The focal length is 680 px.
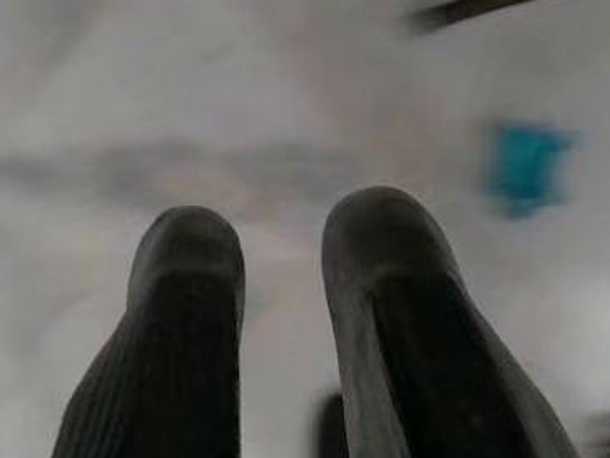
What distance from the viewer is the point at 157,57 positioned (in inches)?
29.15

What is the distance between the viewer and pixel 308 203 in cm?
67.8

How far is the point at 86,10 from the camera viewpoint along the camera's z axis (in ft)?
2.47

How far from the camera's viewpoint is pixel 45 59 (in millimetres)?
744

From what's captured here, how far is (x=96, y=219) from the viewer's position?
68.4 cm

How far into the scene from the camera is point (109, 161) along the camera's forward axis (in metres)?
0.71

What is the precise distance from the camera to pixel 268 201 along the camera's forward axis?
0.68 m

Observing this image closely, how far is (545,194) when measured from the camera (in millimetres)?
690
